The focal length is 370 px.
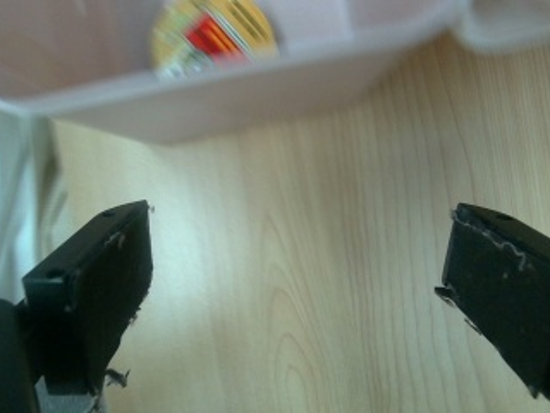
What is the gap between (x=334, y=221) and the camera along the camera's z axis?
22.9cm

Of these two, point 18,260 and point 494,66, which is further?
point 18,260

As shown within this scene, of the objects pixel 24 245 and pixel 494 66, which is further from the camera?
pixel 24 245

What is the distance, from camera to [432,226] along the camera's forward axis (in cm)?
22.8

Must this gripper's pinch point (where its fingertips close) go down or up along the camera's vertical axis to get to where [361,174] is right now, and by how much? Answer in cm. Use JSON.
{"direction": "up", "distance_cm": 2.8}

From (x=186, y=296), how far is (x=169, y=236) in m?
0.040

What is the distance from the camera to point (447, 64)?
0.222 meters

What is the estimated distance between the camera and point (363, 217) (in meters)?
0.228

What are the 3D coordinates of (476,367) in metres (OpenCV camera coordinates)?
(0.124, 0.099, 0.232)

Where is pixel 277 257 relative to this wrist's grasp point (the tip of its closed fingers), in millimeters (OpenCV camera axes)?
(-3, 23, 118)

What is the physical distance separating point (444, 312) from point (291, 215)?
11.0 cm

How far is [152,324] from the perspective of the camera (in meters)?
0.234

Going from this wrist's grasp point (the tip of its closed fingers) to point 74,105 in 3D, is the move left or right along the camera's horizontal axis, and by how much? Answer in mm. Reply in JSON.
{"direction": "left", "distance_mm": 63}

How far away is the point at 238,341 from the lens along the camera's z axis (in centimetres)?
23.4

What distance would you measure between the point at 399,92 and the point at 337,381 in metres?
0.181

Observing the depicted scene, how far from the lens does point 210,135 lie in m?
0.223

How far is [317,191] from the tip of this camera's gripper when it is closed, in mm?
118

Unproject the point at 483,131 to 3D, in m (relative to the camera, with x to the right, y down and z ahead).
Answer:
(0.123, -0.044, 0.224)

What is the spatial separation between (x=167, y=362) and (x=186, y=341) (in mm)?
19

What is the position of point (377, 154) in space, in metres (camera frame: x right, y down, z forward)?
(0.061, -0.031, 0.226)

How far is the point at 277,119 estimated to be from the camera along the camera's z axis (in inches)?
8.79

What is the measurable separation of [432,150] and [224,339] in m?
0.172

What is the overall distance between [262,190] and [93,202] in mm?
107

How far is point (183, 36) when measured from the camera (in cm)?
21.2
